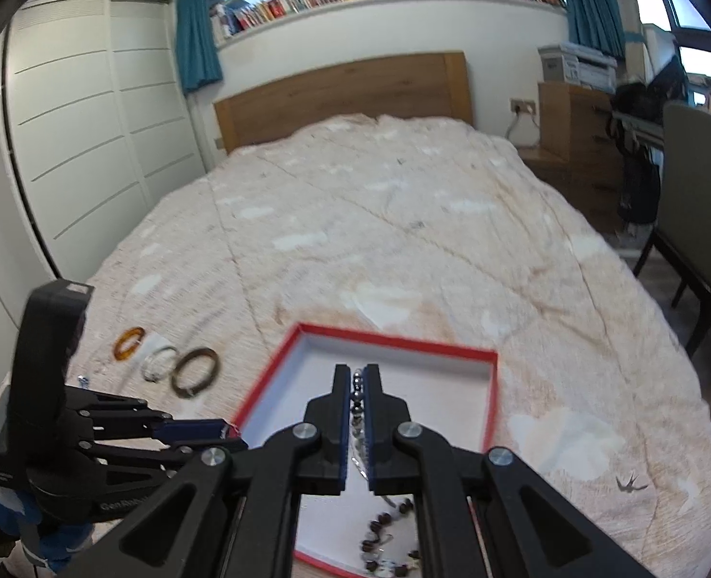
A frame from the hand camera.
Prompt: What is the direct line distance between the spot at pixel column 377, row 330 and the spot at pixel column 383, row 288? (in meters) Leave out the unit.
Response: 0.077

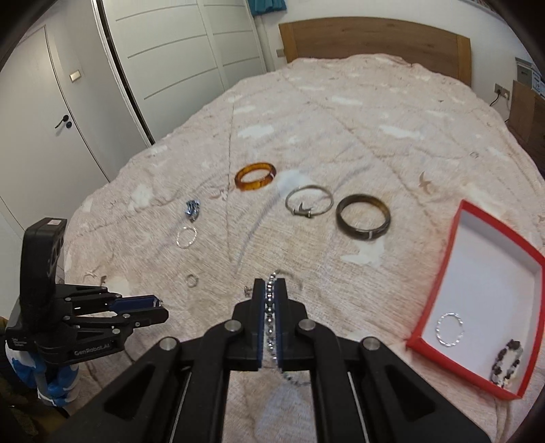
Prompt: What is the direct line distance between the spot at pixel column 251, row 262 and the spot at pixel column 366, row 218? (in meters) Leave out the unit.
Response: 0.159

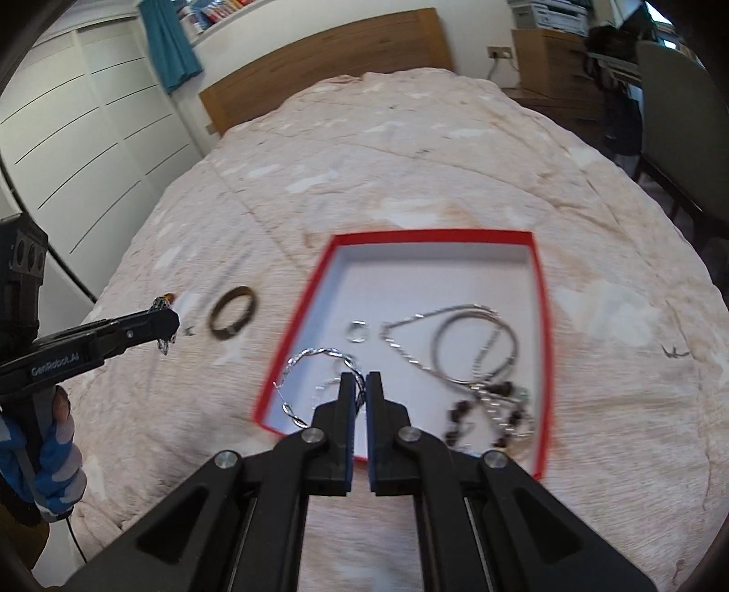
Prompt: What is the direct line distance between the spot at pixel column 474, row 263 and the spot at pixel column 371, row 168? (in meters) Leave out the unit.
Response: 0.326

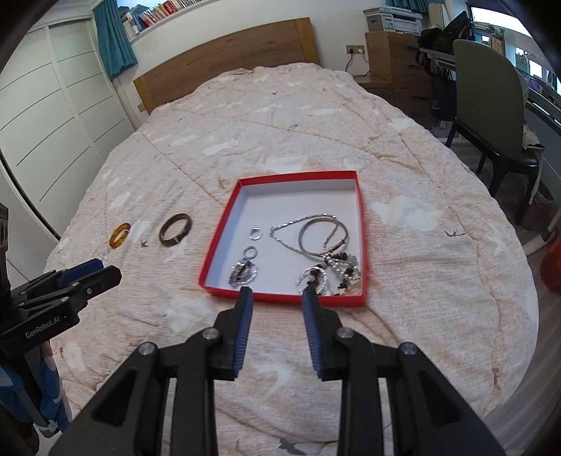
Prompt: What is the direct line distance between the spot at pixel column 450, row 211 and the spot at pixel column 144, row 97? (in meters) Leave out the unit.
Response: 2.205

